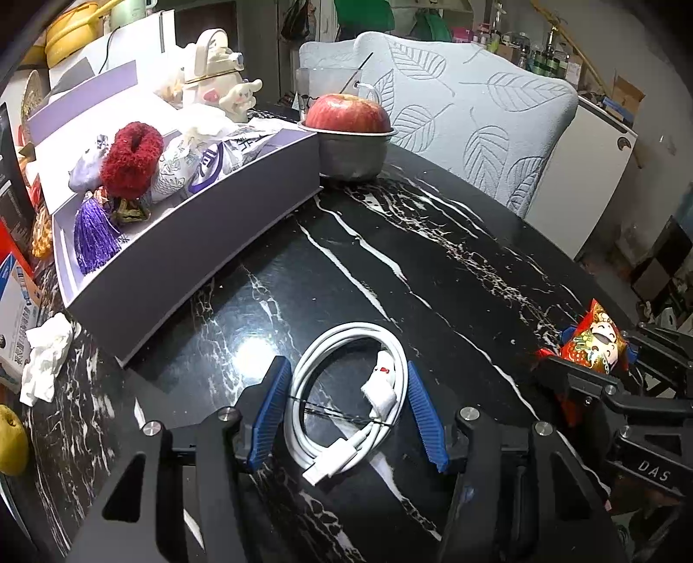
Query: Distance from camera to the leaf-patterned cushioned chair at (476, 126): does it exceed 20 cm?
Result: yes
Query: Distance from camera to the purple box at (195, 243): does it exceed 30 cm?
Result: no
Query: Distance from camera to the red apple at (348, 115): does it exceed 40 cm?
Result: no
Query: Distance from camera to the metal bowl at (352, 152): does it exceed 40 cm?
Result: no
Query: Distance from camera to the black marble table at (432, 260): does it exceed 12 cm?
Result: yes
Query: Distance from camera to the surface at (256, 134): does it exceed 26 cm?
Result: no
Query: Give the 3D distance separating the purple box at (195, 243) and the surface at (421, 217). (Unit: centimeters) A rough figure will do.
Result: 18
Query: The surface at (158, 172) vs the surface at (323, 512): is the first one farther from the camera?
Result: yes
